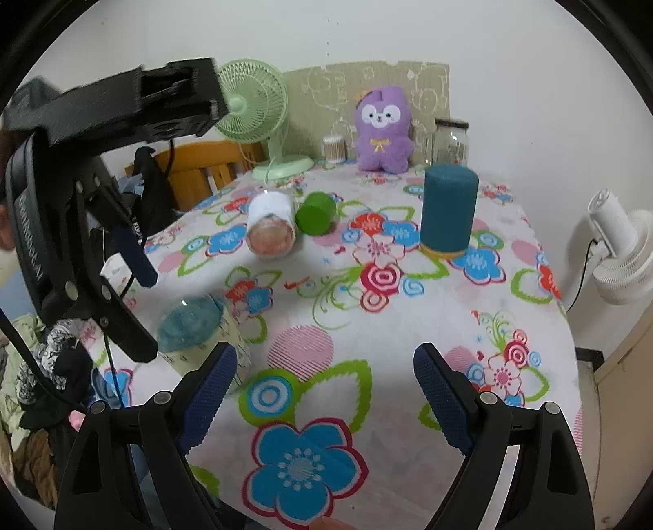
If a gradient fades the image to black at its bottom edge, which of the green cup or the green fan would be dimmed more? the green cup
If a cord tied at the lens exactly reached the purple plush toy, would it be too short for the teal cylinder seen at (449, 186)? no
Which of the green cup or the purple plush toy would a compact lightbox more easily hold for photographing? the green cup
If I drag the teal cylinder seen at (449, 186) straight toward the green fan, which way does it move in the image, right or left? left
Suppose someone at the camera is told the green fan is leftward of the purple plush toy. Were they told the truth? yes
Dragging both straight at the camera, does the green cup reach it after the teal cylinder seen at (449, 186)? yes
